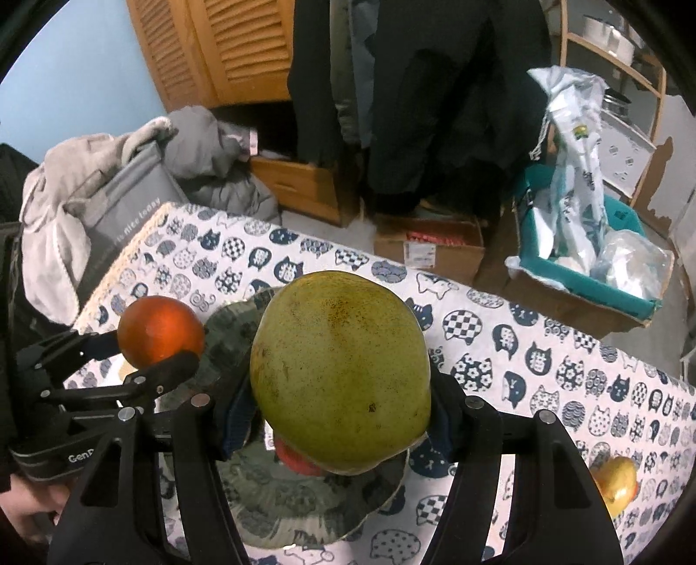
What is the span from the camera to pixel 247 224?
0.365 metres

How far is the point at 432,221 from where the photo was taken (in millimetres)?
653

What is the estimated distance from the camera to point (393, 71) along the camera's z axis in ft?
0.944

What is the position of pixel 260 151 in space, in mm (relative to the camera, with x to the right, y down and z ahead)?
(-255, -437, 808)

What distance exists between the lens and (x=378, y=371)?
0.222 feet

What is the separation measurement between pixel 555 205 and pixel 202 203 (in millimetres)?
861

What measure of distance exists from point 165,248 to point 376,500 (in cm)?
44.4

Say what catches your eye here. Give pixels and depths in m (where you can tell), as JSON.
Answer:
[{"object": "cabinet", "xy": [226, 48]}, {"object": "tablecloth", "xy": [544, 374], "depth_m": 0.203}, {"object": "pear", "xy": [342, 370], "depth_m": 0.066}, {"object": "box", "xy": [431, 252], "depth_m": 0.588}]

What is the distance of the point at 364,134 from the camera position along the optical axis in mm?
423

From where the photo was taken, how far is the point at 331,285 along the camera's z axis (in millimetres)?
85

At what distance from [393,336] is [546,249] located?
1.440 feet

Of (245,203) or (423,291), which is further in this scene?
(245,203)

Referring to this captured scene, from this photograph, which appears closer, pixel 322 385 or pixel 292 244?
pixel 322 385

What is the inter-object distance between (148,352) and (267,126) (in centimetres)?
89.4

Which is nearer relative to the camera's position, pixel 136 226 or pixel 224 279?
pixel 224 279

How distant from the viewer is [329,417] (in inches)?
2.53

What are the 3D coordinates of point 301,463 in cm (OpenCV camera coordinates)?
(-2.5, 12.9, 15.7)

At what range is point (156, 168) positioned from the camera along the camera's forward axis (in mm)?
406
